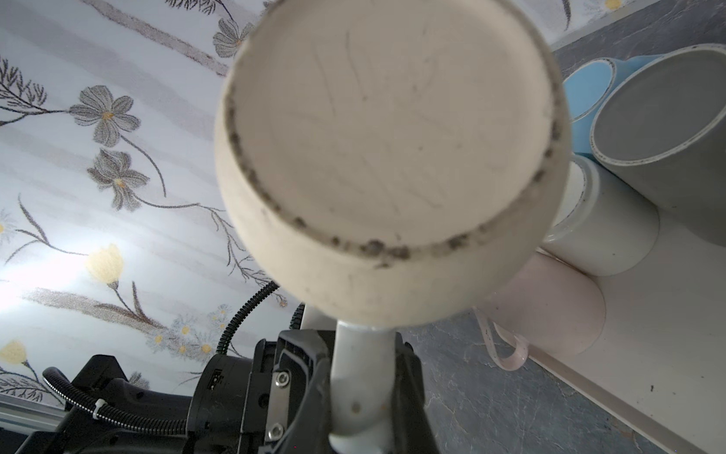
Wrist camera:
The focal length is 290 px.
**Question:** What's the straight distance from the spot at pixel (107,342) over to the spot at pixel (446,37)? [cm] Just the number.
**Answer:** 85.1

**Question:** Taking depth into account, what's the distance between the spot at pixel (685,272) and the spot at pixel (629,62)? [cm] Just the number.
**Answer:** 15.7

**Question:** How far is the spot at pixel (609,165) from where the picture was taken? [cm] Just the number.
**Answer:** 19.3

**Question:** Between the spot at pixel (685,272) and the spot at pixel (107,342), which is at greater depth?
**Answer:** spot at pixel (107,342)

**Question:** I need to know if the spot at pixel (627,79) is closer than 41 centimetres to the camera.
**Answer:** yes

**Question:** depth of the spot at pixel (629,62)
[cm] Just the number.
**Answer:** 22.3

